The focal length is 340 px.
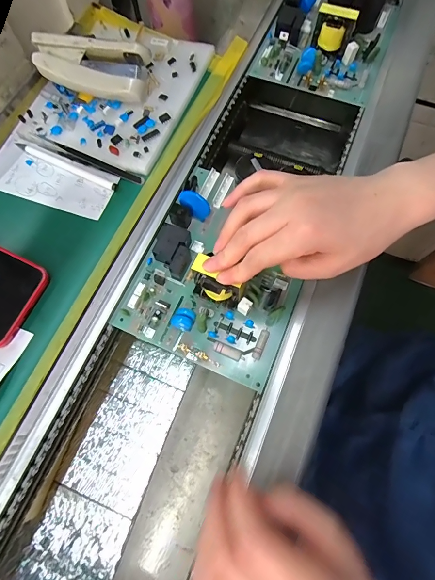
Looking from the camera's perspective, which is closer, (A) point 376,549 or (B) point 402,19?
(A) point 376,549

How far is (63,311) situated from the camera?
0.981ft

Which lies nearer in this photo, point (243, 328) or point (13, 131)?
point (243, 328)

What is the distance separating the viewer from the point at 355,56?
397 mm

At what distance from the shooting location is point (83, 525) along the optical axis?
33.6 cm

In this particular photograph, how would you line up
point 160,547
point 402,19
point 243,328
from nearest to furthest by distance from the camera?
point 243,328 → point 160,547 → point 402,19

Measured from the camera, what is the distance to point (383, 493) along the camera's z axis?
34.0 centimetres

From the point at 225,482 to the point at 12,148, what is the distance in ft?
1.235

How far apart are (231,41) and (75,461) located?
1.655ft

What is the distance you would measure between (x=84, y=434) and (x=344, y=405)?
29.7 cm

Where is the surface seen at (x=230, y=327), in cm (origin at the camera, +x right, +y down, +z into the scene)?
(1.1, 3.3, 30.2)

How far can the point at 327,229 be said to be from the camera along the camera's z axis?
0.220 m

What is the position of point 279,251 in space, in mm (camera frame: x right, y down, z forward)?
(41, -26, 230)

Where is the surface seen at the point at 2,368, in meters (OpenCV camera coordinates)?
(-0.175, 0.063, 0.277)

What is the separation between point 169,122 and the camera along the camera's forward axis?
0.351 meters

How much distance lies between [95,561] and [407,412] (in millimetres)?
333

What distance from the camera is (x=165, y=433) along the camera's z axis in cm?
36.4

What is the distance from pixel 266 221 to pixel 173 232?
0.106 meters

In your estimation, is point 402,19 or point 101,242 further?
point 402,19

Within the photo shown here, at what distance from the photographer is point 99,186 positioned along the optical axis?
34.0 cm

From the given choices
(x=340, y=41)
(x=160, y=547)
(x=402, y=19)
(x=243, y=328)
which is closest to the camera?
(x=243, y=328)

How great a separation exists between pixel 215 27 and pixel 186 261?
1.743 feet

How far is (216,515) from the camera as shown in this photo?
0.192 meters
